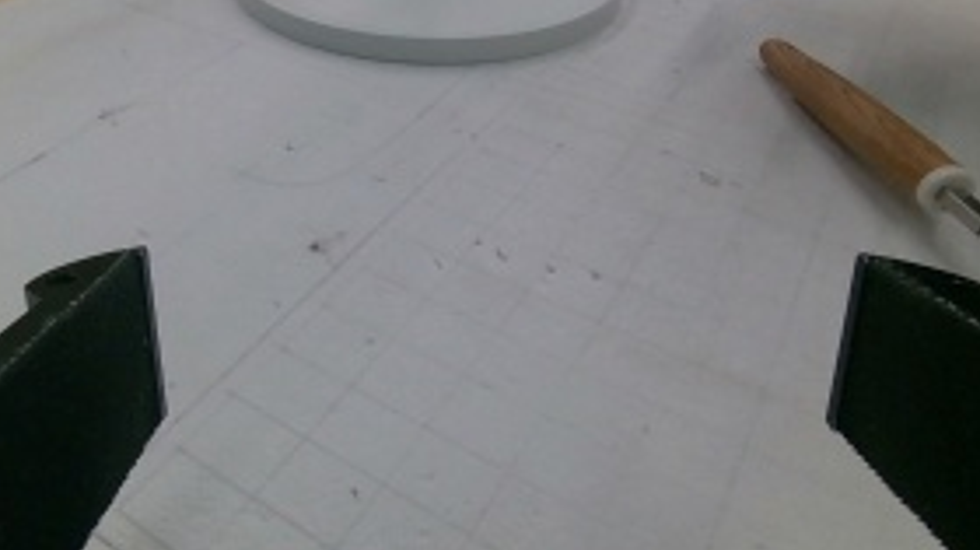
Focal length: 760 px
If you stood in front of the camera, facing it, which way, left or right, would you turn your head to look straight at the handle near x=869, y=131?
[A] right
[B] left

[B] left

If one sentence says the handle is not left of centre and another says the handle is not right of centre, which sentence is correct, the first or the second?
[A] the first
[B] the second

[A] the first

